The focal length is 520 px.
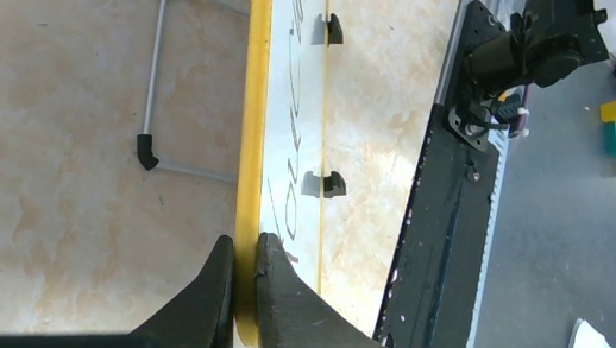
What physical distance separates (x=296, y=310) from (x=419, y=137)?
1.619 ft

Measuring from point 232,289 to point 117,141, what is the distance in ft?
0.908

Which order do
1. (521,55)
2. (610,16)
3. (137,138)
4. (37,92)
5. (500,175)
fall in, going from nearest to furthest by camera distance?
(37,92) < (137,138) < (610,16) < (521,55) < (500,175)

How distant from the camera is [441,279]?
0.535 m

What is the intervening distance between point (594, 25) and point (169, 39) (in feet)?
1.279

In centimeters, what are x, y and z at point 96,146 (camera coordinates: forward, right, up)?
(33.6, -14.4, 1.9)

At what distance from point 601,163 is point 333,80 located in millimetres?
525

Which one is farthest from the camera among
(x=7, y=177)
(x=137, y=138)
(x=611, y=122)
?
(x=611, y=122)

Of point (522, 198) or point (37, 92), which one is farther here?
point (522, 198)

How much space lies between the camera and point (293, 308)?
3.55 inches

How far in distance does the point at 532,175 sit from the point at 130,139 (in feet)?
1.727

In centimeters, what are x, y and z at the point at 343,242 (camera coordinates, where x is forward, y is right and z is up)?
(46.4, 3.0, -6.1)

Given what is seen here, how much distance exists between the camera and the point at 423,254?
0.527 metres

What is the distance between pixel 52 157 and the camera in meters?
0.316

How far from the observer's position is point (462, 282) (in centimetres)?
55.2

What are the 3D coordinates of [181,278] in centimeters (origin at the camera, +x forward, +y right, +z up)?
(35.8, -9.1, -7.5)

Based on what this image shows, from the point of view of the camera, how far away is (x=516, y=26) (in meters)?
0.576

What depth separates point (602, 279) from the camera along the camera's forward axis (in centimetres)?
74.5

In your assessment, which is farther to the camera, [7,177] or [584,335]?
[584,335]

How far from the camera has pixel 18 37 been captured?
0.316 meters

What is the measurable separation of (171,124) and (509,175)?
0.441 metres

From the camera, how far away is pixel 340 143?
1.597 ft
